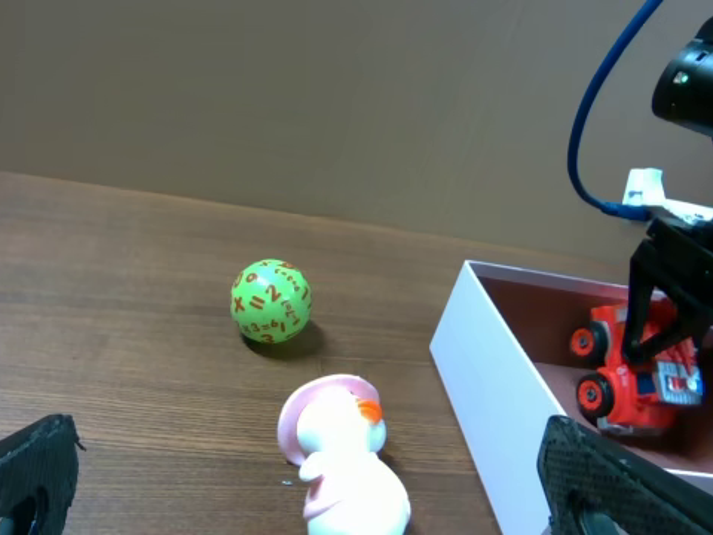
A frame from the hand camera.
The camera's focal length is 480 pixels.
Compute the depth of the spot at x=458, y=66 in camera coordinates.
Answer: 55.4 centimetres
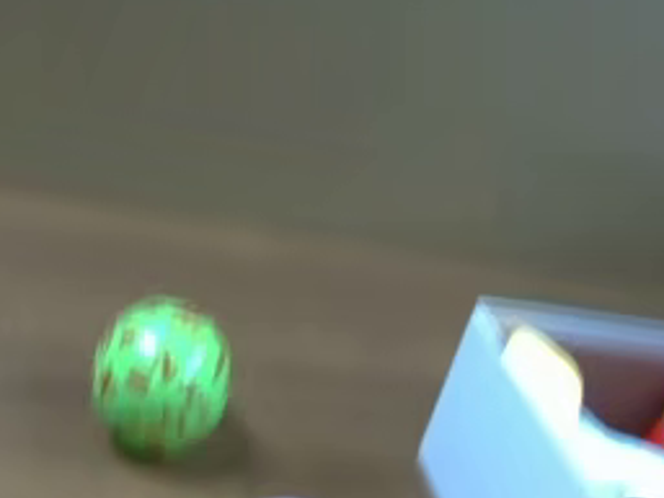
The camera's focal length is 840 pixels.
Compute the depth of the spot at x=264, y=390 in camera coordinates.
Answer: 46.0 centimetres
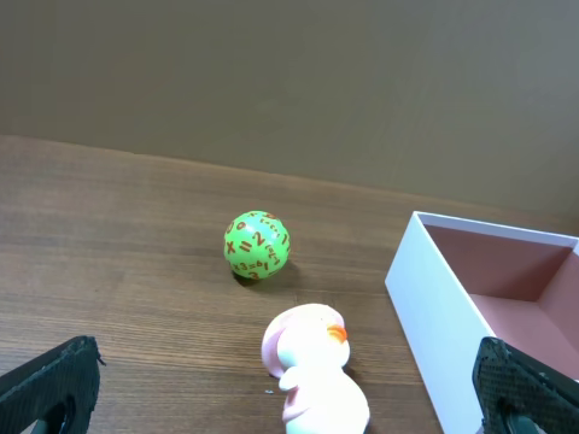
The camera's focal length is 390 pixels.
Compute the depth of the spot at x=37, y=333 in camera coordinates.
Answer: 28.2 centimetres
